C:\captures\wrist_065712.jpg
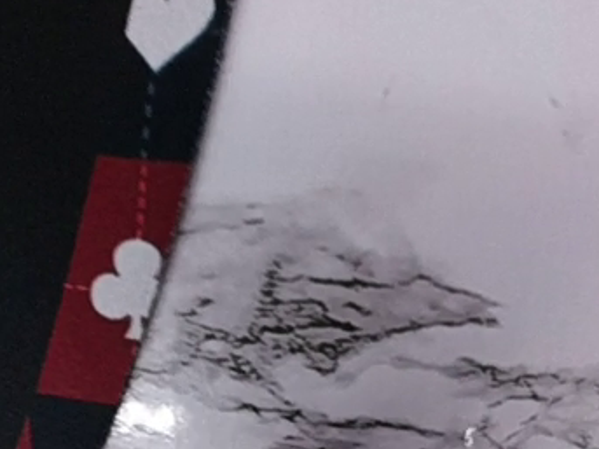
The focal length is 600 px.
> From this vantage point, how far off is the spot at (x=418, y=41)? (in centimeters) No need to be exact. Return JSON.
{"result_cm": 9}
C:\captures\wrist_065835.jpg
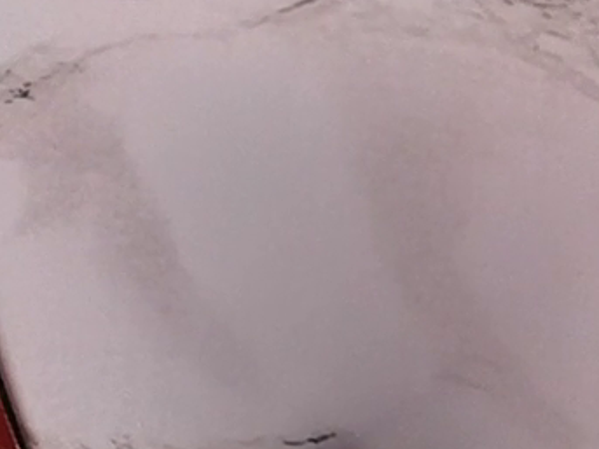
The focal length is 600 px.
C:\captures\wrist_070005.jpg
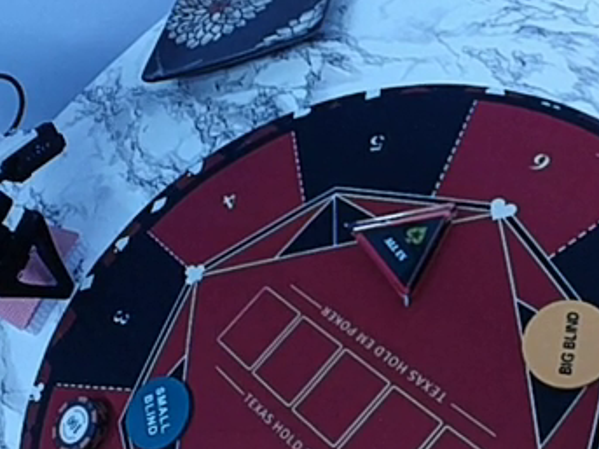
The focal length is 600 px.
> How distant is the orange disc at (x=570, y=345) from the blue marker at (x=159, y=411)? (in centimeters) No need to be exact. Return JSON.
{"result_cm": 24}
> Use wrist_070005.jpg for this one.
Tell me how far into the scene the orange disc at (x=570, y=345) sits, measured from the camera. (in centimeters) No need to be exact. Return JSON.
{"result_cm": 28}
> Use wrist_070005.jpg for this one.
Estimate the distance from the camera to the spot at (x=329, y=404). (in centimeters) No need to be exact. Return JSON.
{"result_cm": 31}
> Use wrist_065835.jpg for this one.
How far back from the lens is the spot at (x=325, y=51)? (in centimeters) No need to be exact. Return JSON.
{"result_cm": 9}
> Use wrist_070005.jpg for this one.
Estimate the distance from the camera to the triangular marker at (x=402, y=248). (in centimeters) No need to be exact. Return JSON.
{"result_cm": 35}
